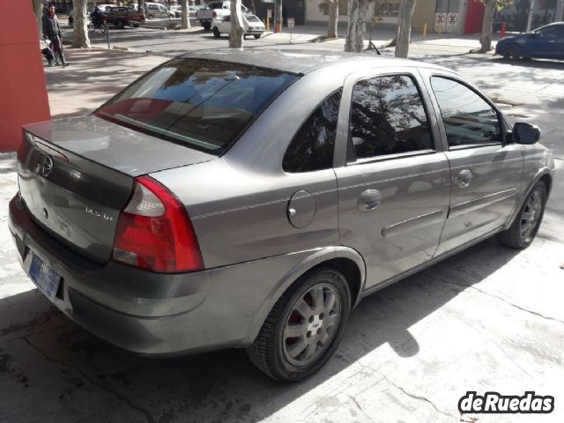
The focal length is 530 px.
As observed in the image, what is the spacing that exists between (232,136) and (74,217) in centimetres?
83

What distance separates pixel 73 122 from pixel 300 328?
178 centimetres

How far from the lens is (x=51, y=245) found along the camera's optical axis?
2617mm

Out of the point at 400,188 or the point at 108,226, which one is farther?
the point at 400,188

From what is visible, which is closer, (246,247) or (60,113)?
(246,247)

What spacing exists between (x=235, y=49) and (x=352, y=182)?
1.36 m

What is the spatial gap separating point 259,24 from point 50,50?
16.1 metres

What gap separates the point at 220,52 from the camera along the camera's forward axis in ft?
11.2

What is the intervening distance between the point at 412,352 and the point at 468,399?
0.46m

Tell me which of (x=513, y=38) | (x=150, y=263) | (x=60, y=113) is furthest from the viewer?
(x=513, y=38)

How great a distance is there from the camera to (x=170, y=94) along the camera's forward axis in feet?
10.1

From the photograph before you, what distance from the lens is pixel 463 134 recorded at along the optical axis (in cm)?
367

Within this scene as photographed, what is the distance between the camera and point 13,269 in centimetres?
390

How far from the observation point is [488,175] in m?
3.80

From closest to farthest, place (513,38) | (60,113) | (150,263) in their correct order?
(150,263)
(60,113)
(513,38)

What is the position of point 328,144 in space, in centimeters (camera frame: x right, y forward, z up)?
(24, 275, 35)

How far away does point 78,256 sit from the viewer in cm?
247

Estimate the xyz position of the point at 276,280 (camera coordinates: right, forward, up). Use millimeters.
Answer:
(-27, 2488, -326)

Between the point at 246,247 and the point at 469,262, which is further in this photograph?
the point at 469,262

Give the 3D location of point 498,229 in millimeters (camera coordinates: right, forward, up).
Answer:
(1771, 4320, -148)

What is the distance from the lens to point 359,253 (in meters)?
2.92

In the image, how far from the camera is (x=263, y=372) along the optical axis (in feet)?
9.11

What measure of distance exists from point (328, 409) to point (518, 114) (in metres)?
10.6
